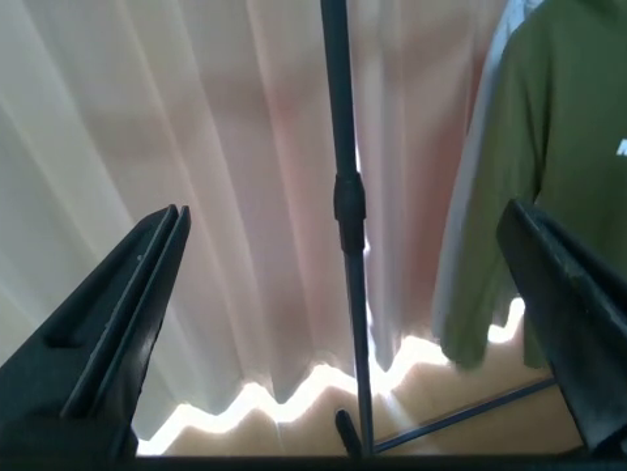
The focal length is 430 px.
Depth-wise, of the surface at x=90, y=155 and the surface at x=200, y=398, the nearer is the surface at x=90, y=155.
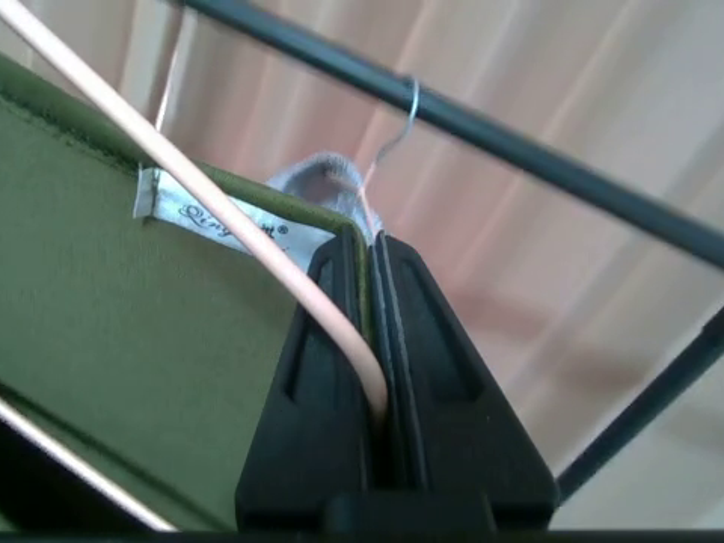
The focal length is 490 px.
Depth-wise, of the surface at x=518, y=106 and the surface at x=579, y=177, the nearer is the surface at x=579, y=177.
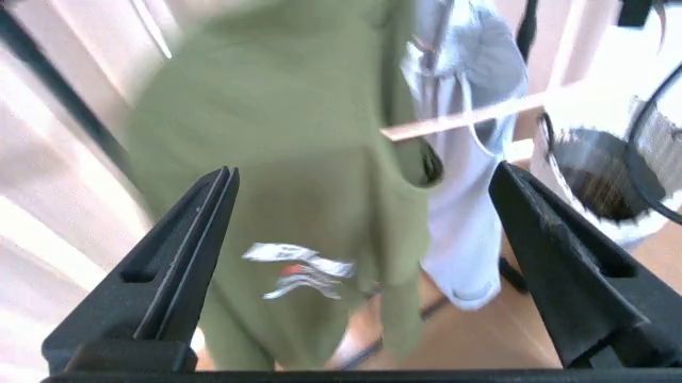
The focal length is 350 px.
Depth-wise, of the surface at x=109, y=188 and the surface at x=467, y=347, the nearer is the surface at x=109, y=188.
